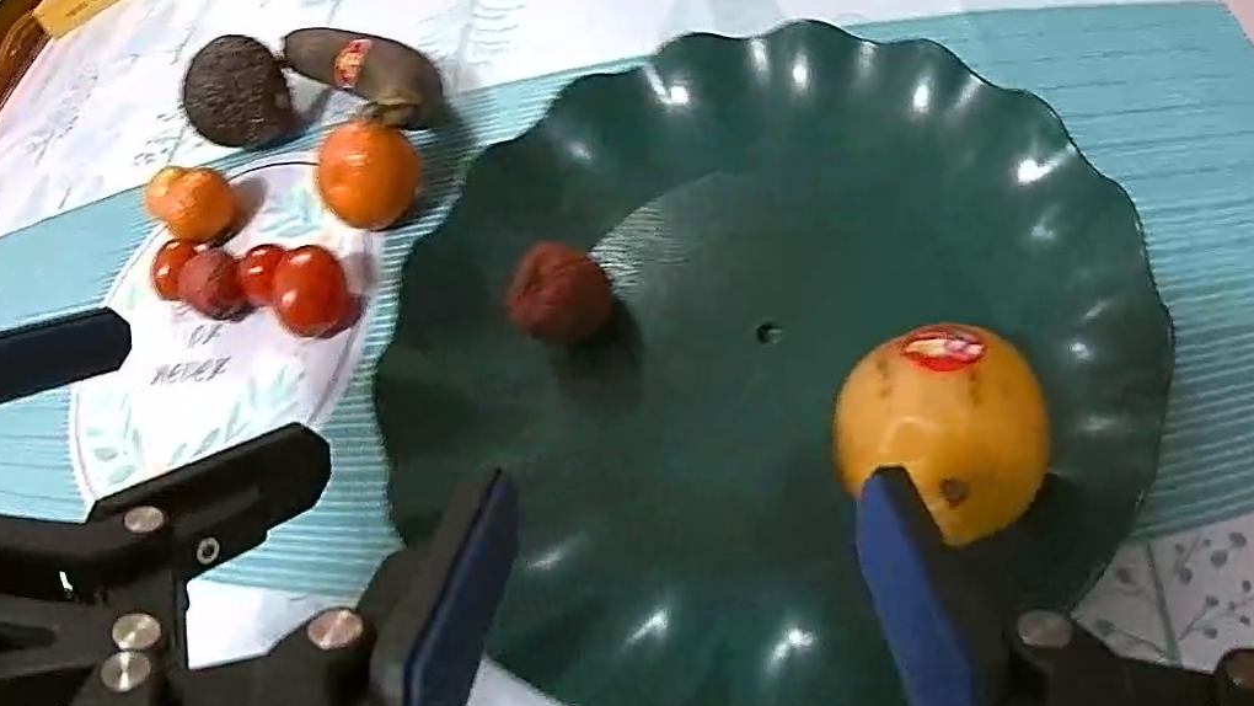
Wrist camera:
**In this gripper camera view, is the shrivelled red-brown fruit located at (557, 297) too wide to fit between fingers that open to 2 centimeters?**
Yes

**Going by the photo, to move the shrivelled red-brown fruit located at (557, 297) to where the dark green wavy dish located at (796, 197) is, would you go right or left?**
Right

